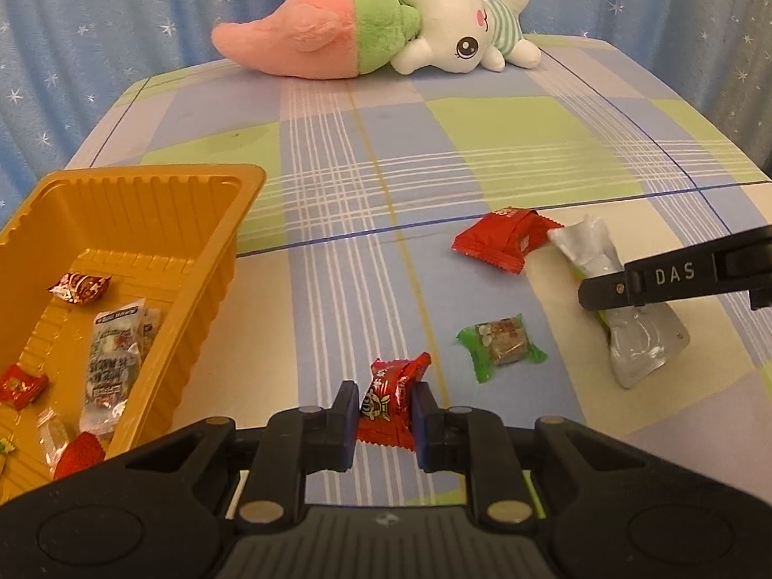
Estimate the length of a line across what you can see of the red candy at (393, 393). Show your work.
True span ≈ 3.3 cm
Opposite edges: (383, 446), (400, 359)
Span in pixels = √((400 − 383)² + (446 − 359)²) = 89 px
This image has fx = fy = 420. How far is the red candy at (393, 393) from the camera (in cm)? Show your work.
Distance = focal length × true span / span in pixels = 420 × 3.3 / 89 = 15.6 cm
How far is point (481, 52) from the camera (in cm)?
42.6
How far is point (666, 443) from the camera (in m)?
0.185
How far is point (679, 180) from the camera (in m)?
0.324
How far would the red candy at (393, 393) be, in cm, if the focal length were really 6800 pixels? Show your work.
Distance = focal length × true span / span in pixels = 6800 × 3.3 / 89 = 252.1 cm
